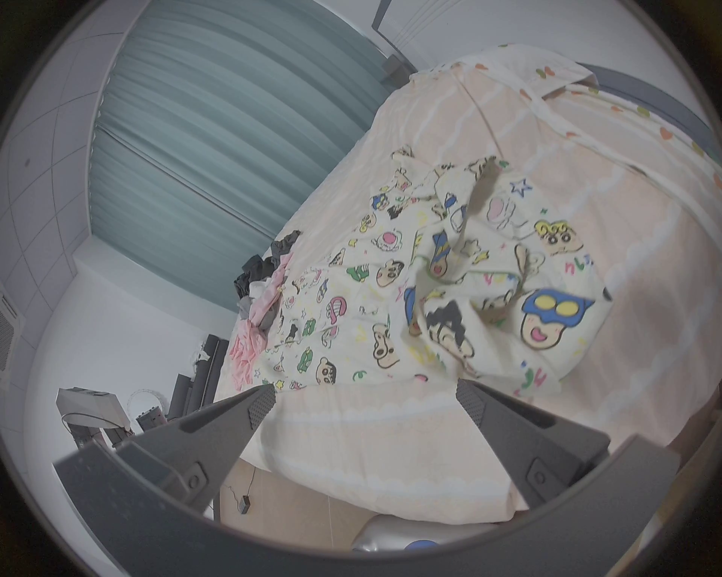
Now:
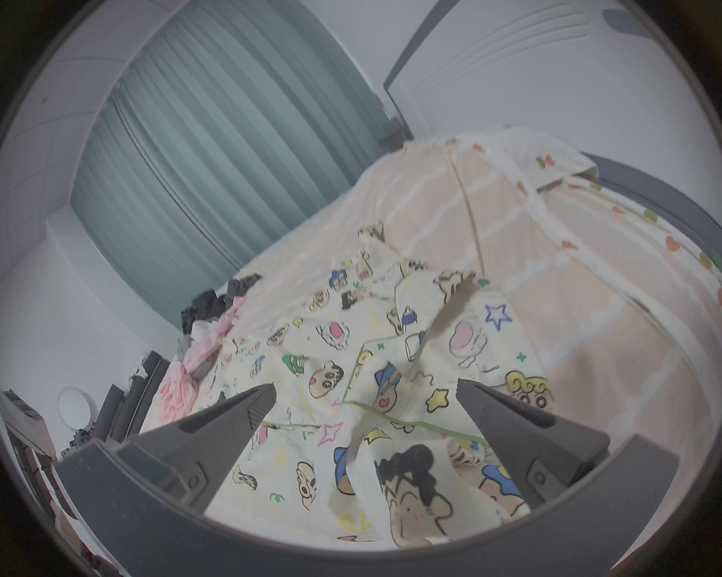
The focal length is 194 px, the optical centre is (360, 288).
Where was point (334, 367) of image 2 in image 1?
[394, 263]
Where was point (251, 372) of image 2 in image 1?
[317, 298]
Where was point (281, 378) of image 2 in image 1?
[347, 290]
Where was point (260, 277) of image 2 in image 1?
[300, 233]
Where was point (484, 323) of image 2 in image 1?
[510, 193]
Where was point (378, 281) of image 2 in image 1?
[418, 187]
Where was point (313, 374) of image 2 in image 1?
[378, 271]
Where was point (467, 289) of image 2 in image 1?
[493, 173]
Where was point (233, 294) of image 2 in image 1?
[278, 254]
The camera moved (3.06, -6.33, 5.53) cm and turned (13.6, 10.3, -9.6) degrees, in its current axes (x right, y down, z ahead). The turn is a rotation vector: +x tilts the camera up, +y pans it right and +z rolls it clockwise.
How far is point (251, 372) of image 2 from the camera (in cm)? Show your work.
Same point in image 1: (317, 298)
Lens distortion: too large to triangulate
Estimated depth ~ 31.8 cm
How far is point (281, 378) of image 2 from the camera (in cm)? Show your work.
Same point in image 1: (347, 290)
Lens distortion: too large to triangulate
Estimated depth ~ 25.6 cm
